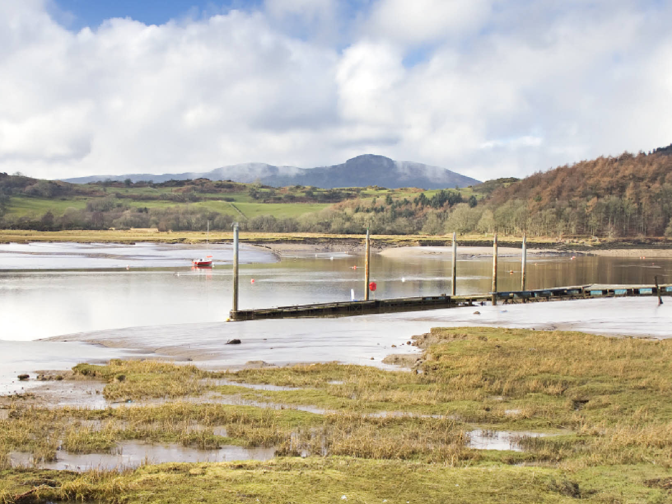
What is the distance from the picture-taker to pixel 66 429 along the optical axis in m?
11.2

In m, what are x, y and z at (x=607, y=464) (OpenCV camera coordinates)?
(3.63, 2.88, 9.92)

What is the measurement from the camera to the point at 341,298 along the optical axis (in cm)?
4632

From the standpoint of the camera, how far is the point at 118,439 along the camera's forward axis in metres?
10.9

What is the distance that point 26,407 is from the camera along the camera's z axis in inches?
517

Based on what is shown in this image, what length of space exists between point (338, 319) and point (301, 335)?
6.65 metres

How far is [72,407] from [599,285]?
161 ft

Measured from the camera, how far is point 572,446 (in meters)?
11.1

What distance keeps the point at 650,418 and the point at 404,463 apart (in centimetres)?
592

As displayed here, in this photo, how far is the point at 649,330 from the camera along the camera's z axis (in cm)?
2971

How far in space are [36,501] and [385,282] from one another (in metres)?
53.7

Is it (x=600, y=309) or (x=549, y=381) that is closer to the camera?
(x=549, y=381)

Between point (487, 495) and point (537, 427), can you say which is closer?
point (487, 495)

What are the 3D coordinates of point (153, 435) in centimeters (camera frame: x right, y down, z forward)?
(-302, 304, 1115)

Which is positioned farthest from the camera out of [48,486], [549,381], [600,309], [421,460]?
[600,309]

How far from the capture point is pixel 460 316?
3598 centimetres

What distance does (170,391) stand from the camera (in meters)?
15.2

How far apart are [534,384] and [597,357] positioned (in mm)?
4858

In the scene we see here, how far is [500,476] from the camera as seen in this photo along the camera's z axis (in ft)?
28.8

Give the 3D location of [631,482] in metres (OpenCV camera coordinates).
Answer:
(3.54, 2.80, 8.96)

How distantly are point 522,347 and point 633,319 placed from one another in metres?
14.5

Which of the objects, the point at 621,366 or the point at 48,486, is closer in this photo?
the point at 48,486

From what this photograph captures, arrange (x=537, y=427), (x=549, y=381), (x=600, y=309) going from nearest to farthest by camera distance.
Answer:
(x=537, y=427), (x=549, y=381), (x=600, y=309)
